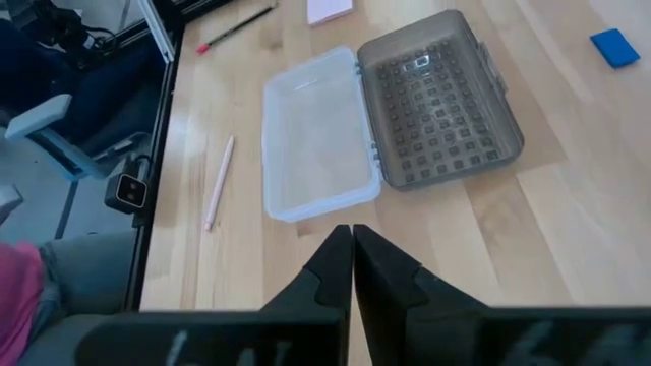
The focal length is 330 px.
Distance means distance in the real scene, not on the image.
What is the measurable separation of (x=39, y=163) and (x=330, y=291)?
10.625 feet

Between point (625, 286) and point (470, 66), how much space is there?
257 millimetres

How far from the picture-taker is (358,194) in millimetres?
344

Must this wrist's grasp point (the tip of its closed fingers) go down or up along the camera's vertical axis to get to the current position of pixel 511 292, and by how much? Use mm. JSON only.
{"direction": "down", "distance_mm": 72}

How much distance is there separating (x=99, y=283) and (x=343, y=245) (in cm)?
83.3

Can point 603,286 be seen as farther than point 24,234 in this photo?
No

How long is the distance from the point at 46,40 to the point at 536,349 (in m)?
0.98

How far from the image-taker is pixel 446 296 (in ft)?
0.20

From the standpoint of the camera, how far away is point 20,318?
2.008ft

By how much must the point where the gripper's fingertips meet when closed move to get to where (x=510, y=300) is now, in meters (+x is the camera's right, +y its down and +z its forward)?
(0.140, 0.078, 0.163)

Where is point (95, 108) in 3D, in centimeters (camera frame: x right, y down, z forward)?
(-90.5, -29.5, 124.9)

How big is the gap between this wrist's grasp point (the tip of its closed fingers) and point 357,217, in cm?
25.2

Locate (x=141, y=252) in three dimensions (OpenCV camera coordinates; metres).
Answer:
(-0.267, 0.096, 0.462)

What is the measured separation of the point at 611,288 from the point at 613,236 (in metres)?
0.04

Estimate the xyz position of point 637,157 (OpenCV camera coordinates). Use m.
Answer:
(0.268, -0.024, 0.282)

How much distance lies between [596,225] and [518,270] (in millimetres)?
74

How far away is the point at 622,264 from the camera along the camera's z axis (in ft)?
0.83

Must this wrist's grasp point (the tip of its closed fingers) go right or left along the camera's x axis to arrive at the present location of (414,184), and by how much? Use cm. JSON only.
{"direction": "right", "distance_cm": 7.6}

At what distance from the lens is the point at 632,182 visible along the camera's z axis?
27.5 centimetres

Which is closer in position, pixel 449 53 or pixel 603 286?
pixel 603 286

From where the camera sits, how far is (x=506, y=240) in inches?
11.51

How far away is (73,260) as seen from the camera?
28.35 inches

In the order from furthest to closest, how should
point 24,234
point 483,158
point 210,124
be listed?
point 24,234
point 210,124
point 483,158

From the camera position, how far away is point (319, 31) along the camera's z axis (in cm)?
52.9

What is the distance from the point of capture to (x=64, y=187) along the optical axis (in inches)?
85.25

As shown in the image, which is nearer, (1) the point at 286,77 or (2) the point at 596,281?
(2) the point at 596,281

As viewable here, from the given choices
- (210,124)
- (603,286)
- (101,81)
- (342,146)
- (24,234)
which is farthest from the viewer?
(24,234)
